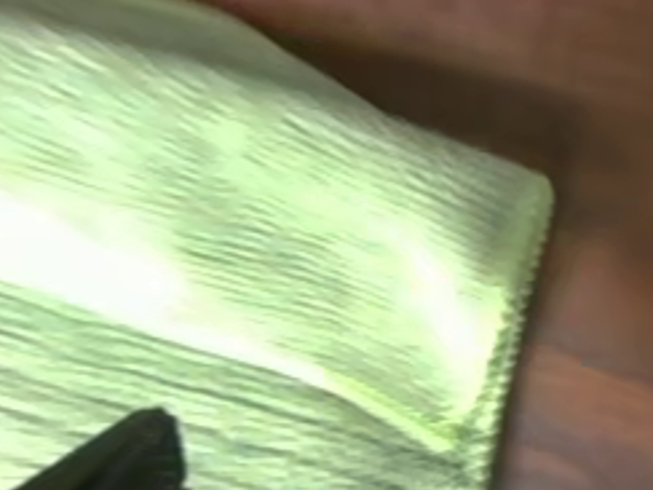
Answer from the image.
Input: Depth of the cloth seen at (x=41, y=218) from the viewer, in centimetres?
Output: 17.4 cm
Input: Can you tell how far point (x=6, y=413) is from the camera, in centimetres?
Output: 20.1 cm
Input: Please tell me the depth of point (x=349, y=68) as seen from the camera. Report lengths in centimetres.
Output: 18.6 cm
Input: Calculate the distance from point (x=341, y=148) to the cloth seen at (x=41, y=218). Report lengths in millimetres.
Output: 59 mm
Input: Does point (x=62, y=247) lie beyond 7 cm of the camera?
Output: yep
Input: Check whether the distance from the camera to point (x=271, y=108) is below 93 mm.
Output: nope
